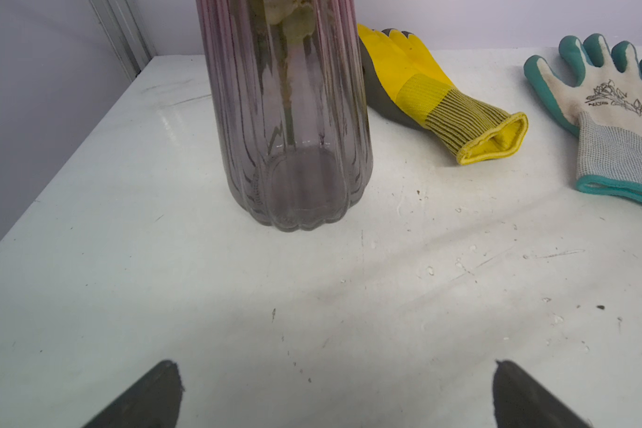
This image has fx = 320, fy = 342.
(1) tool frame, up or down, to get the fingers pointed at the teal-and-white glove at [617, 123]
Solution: You'd move up.
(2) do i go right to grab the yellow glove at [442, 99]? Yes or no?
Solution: yes
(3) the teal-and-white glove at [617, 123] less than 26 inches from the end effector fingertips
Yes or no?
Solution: yes
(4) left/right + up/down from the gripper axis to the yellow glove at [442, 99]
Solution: Shift 8.3 centimeters to the right and 4.1 centimeters up.
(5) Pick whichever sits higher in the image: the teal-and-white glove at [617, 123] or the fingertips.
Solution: In the image, the teal-and-white glove at [617, 123] appears higher than the fingertips.
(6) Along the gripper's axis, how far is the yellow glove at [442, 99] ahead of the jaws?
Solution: Looks like 20.0 centimeters.
